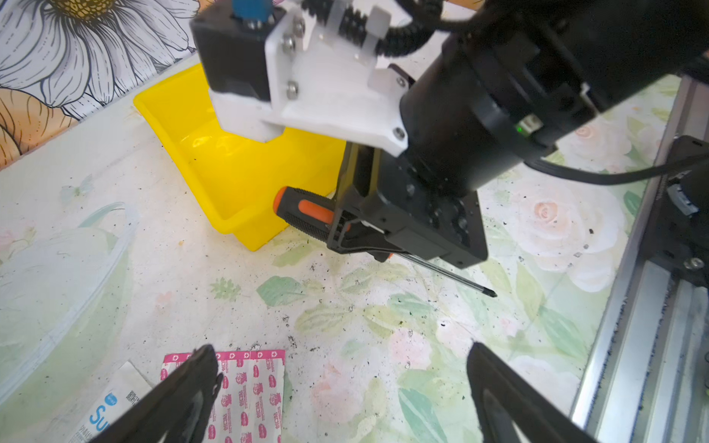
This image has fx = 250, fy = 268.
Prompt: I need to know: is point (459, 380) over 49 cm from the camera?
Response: No.

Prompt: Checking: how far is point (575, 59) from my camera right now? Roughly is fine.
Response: 9 cm.

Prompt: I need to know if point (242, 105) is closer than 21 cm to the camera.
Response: Yes.

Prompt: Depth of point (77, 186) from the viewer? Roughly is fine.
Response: 34 cm.

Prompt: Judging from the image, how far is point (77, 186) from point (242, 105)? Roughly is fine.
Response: 41 cm.

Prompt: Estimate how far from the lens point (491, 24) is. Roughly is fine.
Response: 9 cm.

